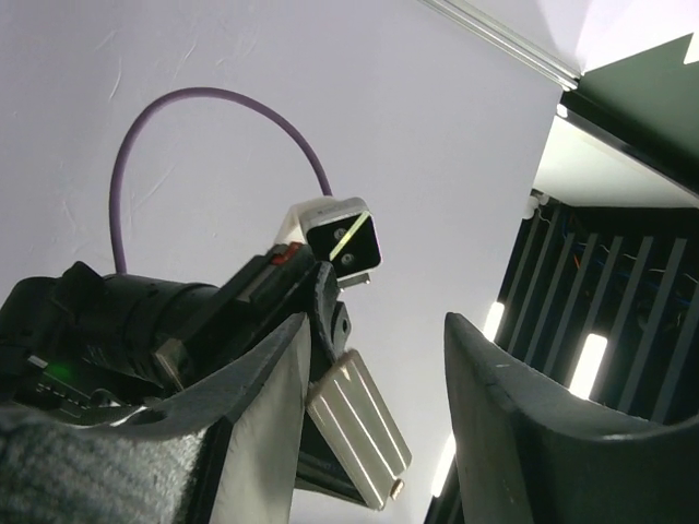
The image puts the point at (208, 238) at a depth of 78.1 cm.
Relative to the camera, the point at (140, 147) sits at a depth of 73.7 cm.
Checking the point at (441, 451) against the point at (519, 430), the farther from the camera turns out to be the point at (441, 451).
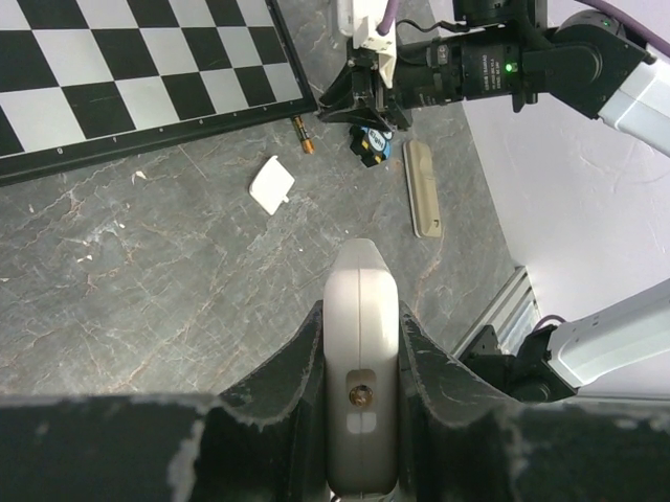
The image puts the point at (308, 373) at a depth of 8.9 cm.
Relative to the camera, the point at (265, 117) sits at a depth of 41.6 cm.
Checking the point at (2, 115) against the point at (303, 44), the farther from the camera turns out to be the point at (303, 44).
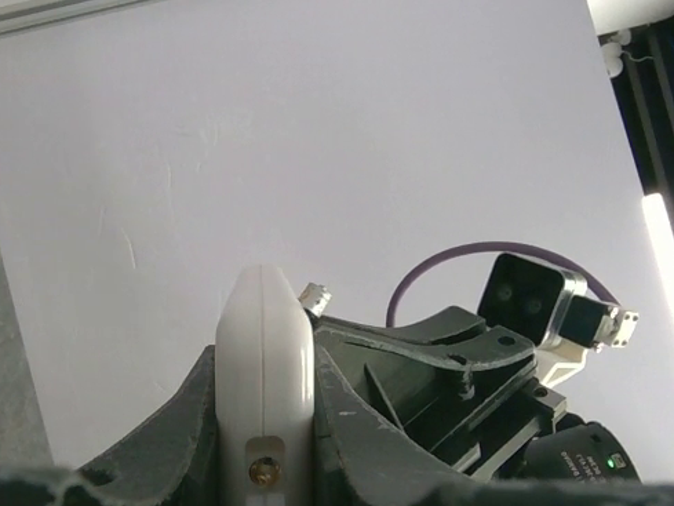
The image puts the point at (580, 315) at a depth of 30.5 cm.
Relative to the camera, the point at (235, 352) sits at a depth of 9.5 cm.
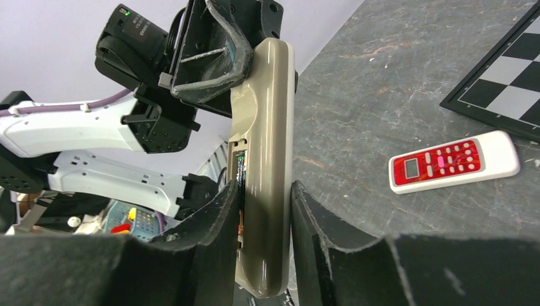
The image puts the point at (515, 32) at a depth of 34.2 cm.
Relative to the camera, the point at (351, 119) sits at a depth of 49.9 cm.
